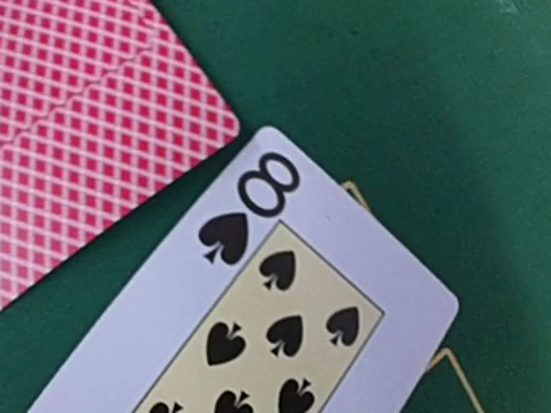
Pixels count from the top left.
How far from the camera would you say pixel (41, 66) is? 9.8 centimeters
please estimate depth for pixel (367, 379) 11.4 centimeters
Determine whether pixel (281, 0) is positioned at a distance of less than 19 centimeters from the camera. yes
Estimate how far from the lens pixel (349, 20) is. 13.8 centimeters
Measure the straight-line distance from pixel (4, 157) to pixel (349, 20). 9.0 centimeters
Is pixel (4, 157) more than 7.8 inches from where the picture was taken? no
